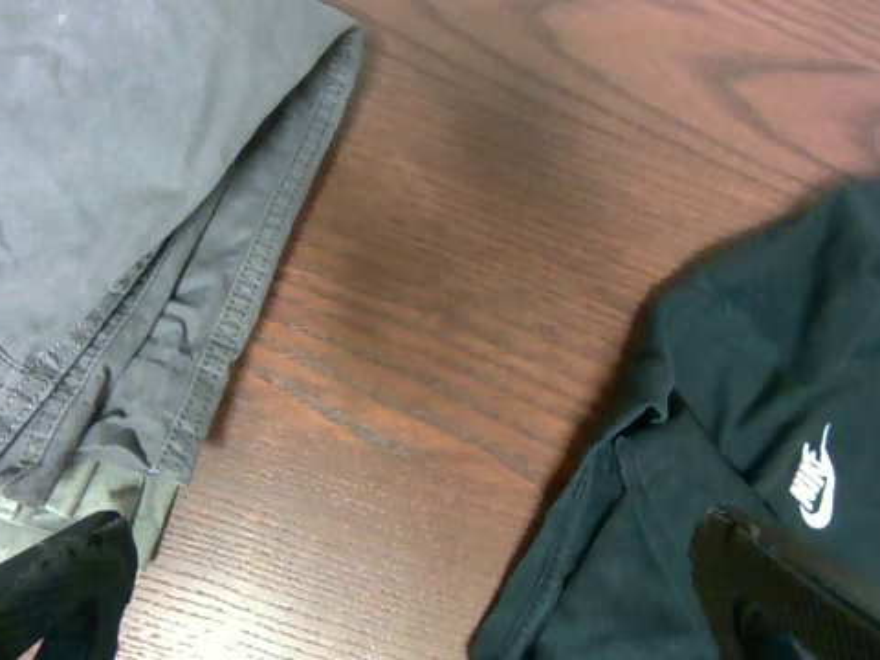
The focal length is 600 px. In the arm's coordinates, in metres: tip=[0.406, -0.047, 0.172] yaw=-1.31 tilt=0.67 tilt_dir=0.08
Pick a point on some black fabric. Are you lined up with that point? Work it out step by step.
Black fabric: pixel (820, 338)
Spot straight below the gripper: (357, 483)
Offset right in the image ~ 0.228 m
Offset up in the image ~ 0.073 m
Image right, in the arm's axes = (cos(yaw), sin(yaw)) = (cos(-1.31), sin(-1.31)) = (0.258, -0.966)
Image up, in the arm's axes = (-sin(yaw), cos(yaw)) = (0.966, 0.258)
Move = offset right * image right + offset up * image up = 0.228 * (0.258, -0.966) + 0.073 * (0.966, 0.258) = (0.129, -0.201) m
New position = tip + move = (0.406, -0.047) + (0.129, -0.201) = (0.535, -0.248) m
Distance to move = sqrt(0.129**2 + (-0.201)**2) = 0.239 m
Lined up (within 0.02 m)? 0.239 >= 0.02, so no
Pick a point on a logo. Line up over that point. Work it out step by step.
Logo: pixel (811, 488)
Spot straight below the gripper: (357, 483)
Offset right in the image ~ 0.220 m
Offset up in the image ~ -0.001 m
Image right, in the arm's axes = (cos(yaw), sin(yaw)) = (cos(-1.31), sin(-1.31)) = (0.258, -0.966)
Image up, in the arm's axes = (-sin(yaw), cos(yaw)) = (0.966, 0.258)
Move = offset right * image right + offset up * image up = 0.220 * (0.258, -0.966) + (-0.001) * (0.966, 0.258) = (0.056, -0.213) m
New position = tip + move = (0.406, -0.047) + (0.056, -0.213) = (0.462, -0.260) m
Distance to move = sqrt(0.056**2 + (-0.213)**2) = 0.220 m
Lined up before moving (within 0.02 m)? 0.220 >= 0.02, so no
